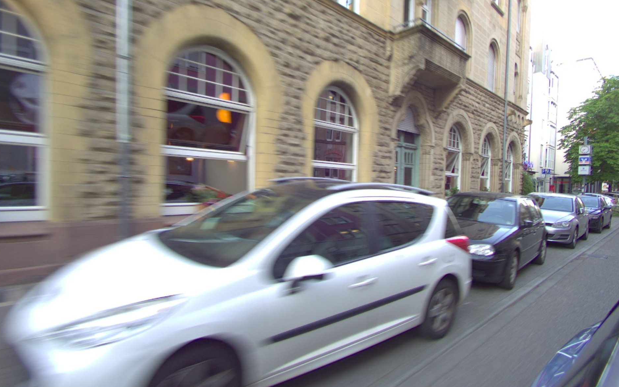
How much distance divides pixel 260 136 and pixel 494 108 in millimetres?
12520

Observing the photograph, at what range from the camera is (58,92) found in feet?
13.8

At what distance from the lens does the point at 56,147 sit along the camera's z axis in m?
4.24

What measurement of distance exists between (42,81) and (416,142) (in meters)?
9.75

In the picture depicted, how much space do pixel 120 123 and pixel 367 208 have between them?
12.8ft

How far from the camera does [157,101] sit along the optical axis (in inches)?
198

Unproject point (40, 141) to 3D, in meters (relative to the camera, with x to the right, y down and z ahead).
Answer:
(-3.66, -0.68, 4.40)

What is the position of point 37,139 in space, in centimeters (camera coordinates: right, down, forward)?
(-368, -70, 437)

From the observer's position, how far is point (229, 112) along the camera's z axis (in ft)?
22.2

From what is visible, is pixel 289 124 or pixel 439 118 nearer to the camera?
pixel 289 124

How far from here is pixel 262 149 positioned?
6417 mm

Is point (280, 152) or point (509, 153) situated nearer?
point (280, 152)

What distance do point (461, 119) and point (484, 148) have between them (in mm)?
2541

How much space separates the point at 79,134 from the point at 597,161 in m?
34.2

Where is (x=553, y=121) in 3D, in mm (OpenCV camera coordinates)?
(28988, -8255, 38805)

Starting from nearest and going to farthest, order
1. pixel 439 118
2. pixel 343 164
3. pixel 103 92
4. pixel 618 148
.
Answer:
pixel 103 92, pixel 343 164, pixel 439 118, pixel 618 148

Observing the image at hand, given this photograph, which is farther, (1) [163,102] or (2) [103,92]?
(1) [163,102]

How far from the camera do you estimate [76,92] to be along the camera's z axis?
434 centimetres

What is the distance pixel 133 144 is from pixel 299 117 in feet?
10.9

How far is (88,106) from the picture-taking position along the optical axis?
442 centimetres

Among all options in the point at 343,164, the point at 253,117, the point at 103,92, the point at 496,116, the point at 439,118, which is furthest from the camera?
the point at 496,116

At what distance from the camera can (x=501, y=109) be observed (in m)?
15.0

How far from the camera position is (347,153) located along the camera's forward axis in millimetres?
9012
